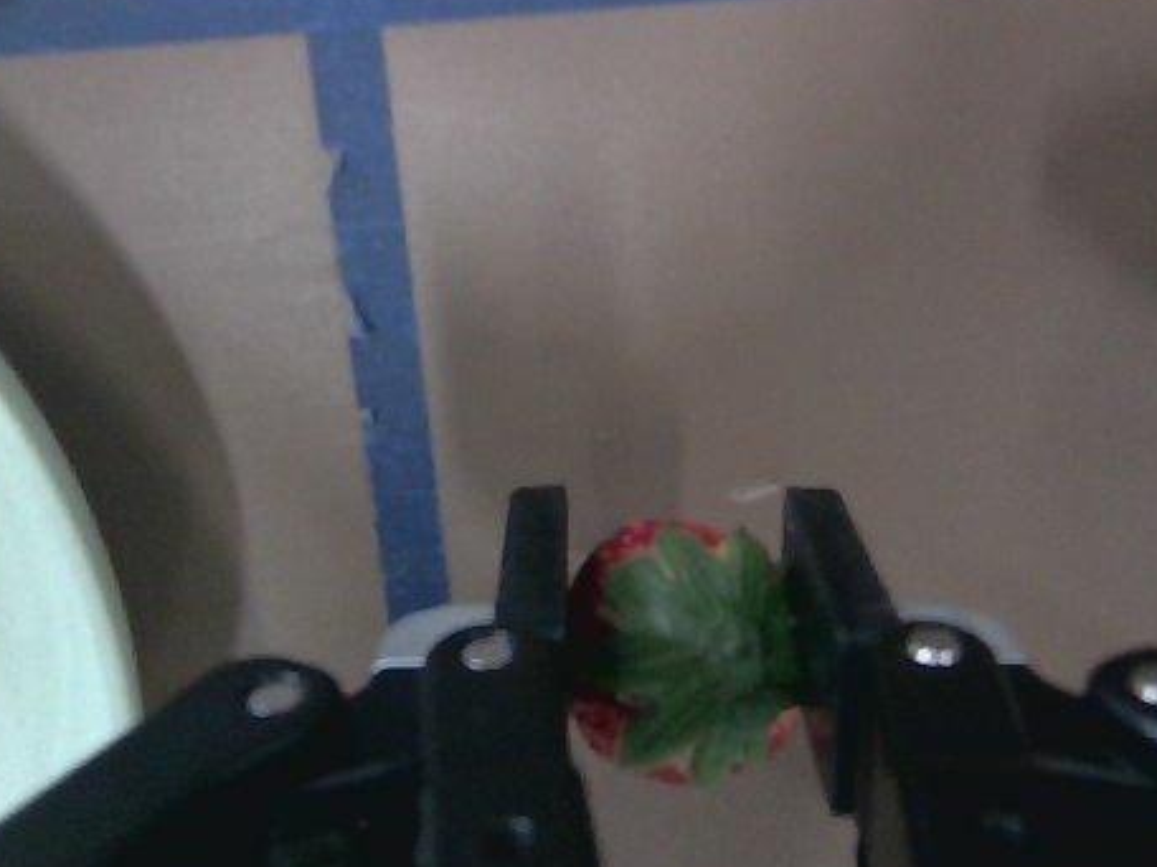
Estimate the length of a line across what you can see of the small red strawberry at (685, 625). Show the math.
Actual size ≈ 3.0 cm
Edge pixels: (685, 523), (685, 782)
Size in the image = 782 - 523 = 259 px
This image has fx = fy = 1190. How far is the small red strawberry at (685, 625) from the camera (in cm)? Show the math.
Distance from the camera = focal length * actual size / size in the image = 1190 * 3.0 / 259 = 13.8 cm
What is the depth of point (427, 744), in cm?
9.8
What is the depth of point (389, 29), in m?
0.186
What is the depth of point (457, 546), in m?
0.210
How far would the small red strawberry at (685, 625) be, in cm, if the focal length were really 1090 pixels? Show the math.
Distance from the camera = focal length * actual size / size in the image = 1090 * 3.0 / 259 = 12.6 cm
